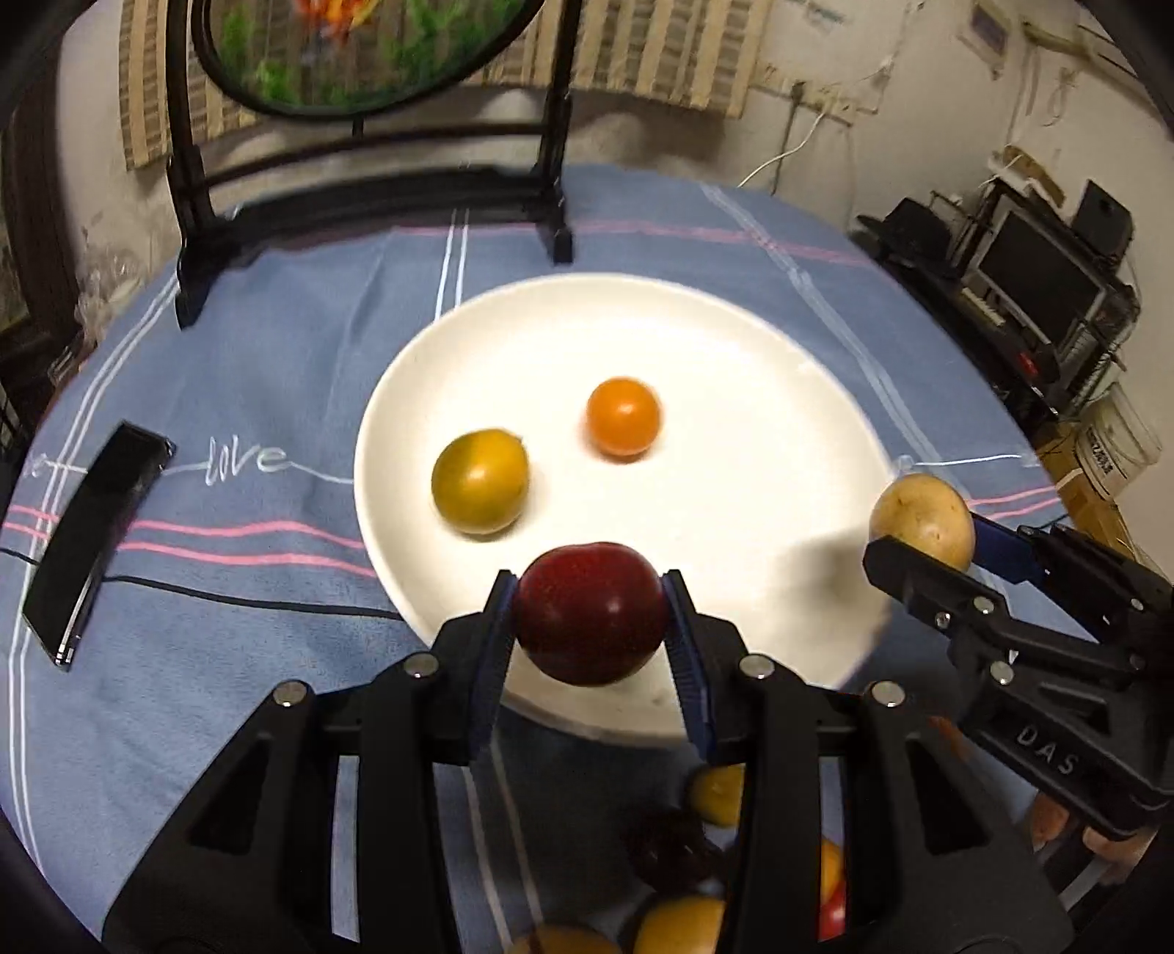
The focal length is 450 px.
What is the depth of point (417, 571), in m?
0.149
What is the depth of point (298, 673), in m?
0.134
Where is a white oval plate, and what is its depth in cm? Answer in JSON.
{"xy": [756, 488], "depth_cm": 21.6}
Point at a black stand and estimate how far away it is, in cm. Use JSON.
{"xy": [340, 210], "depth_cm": 30.4}
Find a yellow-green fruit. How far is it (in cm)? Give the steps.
Location: (483, 472)
Edges: (479, 431), (479, 534)
Size in pixels = 534 - 431 = 103 px
Physical size ≈ 3.9 cm
Depth = focal length × physical size / size in pixels = 450 × 3.9 / 103 = 17.0 cm
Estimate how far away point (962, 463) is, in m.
0.250
